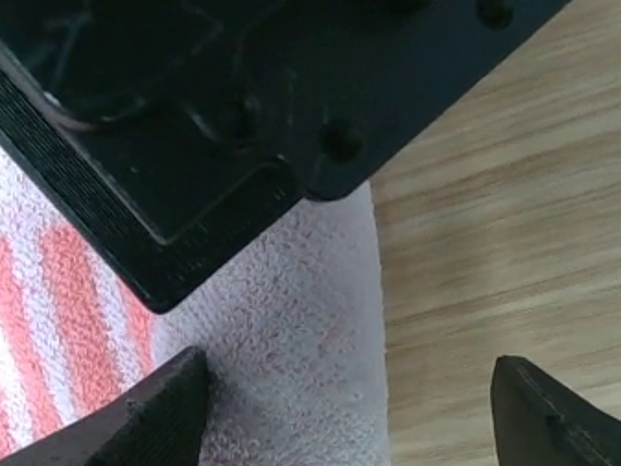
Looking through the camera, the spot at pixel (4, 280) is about 18 centimetres away.
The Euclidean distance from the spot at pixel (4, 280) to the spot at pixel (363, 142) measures 14 centimetres.
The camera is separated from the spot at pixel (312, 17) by 6 centimetres.
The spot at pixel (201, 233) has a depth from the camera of 8 centimetres.
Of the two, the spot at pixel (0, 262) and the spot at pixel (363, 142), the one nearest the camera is the spot at pixel (363, 142).
